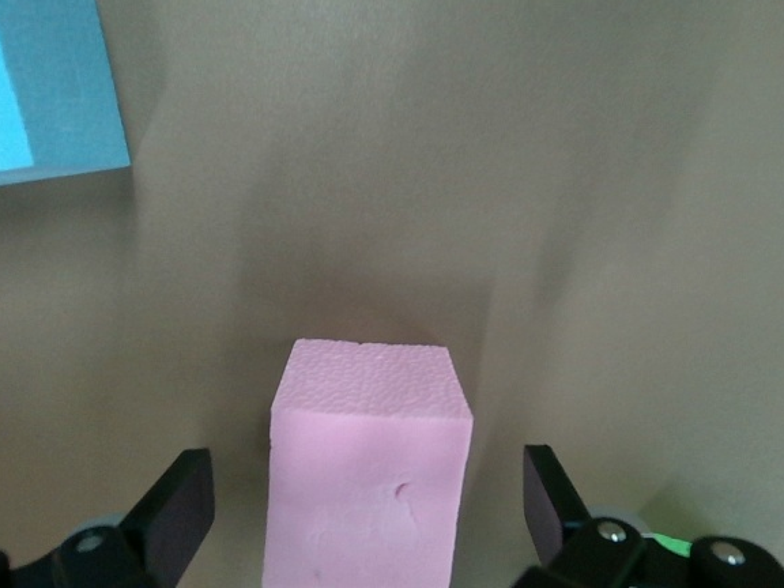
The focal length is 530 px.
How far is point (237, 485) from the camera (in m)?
0.22
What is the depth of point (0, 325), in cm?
20.0
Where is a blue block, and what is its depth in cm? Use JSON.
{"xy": [41, 108], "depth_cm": 14.0}
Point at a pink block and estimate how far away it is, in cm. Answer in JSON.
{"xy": [370, 421], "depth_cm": 14.9}
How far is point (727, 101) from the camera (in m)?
0.20
